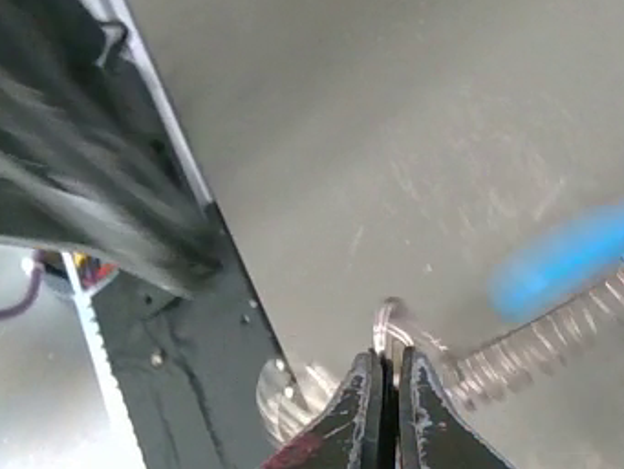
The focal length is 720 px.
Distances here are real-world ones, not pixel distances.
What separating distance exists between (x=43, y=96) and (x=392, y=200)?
0.30 m

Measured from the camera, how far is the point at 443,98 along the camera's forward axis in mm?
416

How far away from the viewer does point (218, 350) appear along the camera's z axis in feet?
1.48

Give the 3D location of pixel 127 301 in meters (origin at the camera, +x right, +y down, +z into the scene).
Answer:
(-0.121, 0.045, 0.497)

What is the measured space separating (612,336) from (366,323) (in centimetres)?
13.6

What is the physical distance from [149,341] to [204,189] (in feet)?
0.35

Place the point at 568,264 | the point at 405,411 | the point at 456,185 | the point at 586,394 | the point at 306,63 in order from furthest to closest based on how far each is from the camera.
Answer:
the point at 306,63 → the point at 456,185 → the point at 568,264 → the point at 586,394 → the point at 405,411

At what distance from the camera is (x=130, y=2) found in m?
0.59

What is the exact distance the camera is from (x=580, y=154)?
1.188ft

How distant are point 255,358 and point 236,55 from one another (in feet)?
0.70

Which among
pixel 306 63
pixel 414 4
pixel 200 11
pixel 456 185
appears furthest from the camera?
pixel 200 11

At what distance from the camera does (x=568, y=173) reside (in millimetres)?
363

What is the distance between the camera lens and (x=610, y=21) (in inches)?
14.69

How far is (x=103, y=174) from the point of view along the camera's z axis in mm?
126

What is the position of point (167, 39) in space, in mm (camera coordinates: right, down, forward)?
(-105, -144, 557)

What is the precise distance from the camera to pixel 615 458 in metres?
0.31

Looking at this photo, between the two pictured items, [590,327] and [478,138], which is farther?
[478,138]

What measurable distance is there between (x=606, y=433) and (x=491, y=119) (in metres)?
0.18

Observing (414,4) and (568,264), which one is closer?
(568,264)

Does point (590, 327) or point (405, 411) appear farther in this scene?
point (590, 327)

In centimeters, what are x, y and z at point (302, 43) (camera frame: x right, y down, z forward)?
(-0.5, -12.6, 48.6)

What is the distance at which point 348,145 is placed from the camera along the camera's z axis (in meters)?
0.44

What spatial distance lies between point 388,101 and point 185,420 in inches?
9.03
